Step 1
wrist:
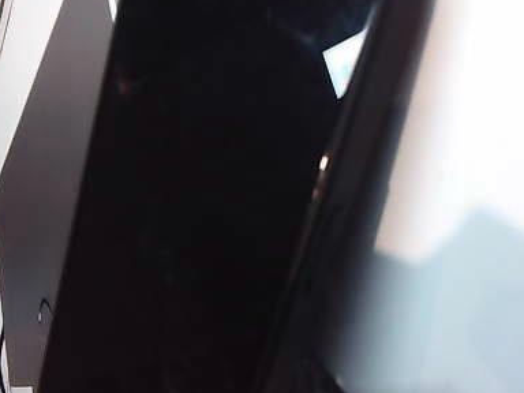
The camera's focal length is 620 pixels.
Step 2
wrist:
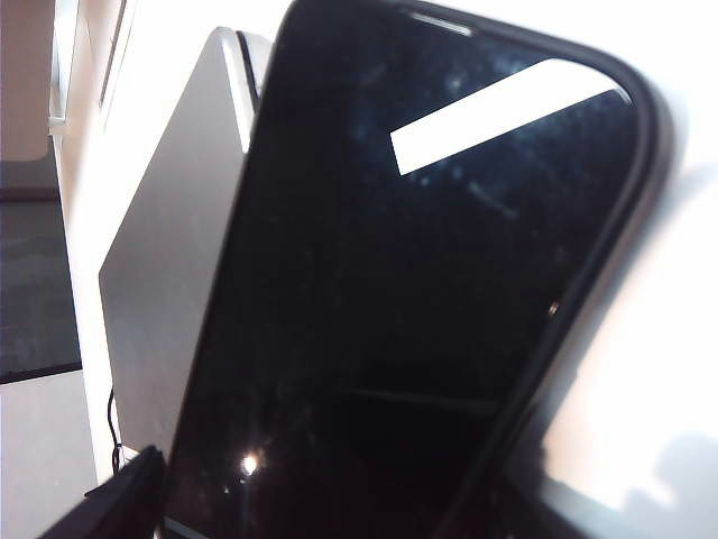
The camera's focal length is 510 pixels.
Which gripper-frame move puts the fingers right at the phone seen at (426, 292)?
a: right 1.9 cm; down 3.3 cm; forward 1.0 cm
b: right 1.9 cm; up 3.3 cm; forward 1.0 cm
b

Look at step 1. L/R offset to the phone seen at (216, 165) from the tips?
right 0.9 cm

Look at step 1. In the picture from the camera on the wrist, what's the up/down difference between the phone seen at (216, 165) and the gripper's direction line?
up 1.1 cm

